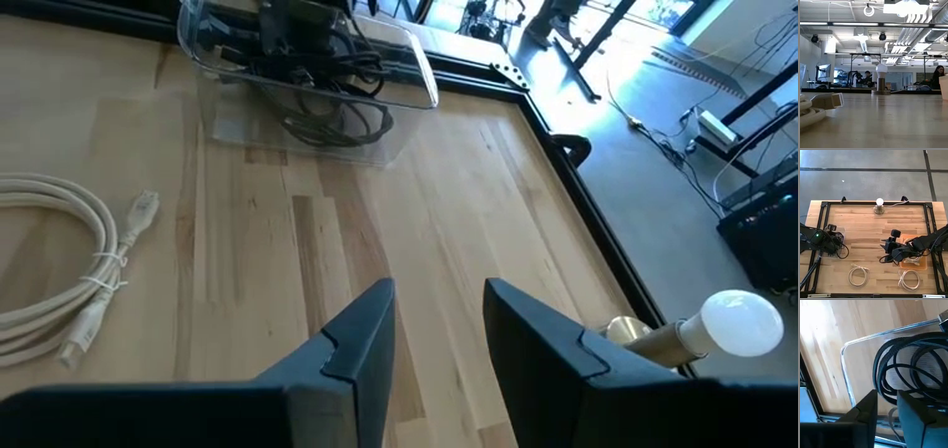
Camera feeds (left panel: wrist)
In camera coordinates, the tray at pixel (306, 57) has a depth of 48.1 cm.
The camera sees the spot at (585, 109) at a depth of 280.1 cm.
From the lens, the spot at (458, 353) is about 38.3 cm away.
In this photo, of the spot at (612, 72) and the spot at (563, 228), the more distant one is the spot at (612, 72).
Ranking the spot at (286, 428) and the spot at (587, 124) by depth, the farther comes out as the spot at (587, 124).
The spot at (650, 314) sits 49.3 cm from the camera.
